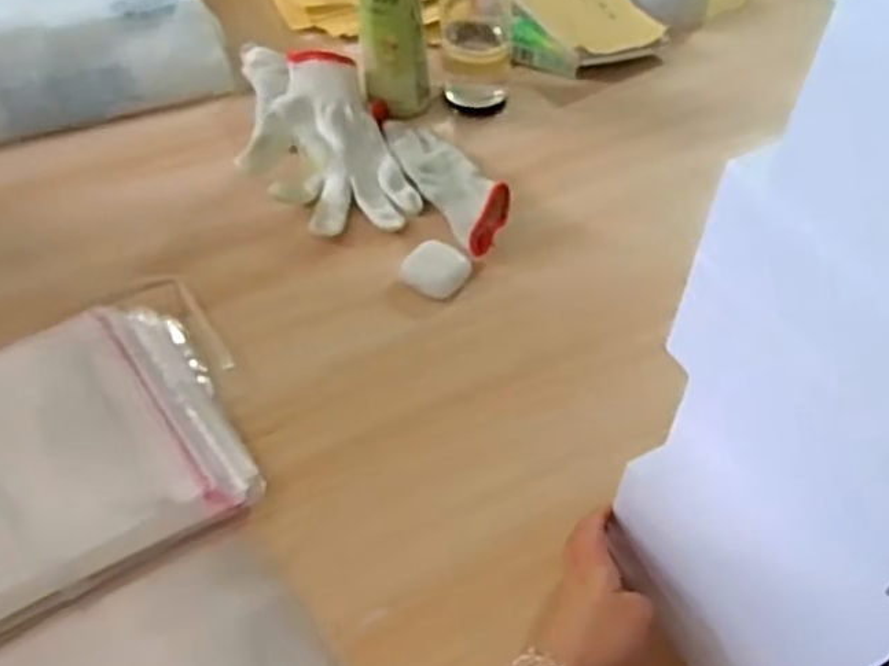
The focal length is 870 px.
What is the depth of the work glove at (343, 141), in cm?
77.4
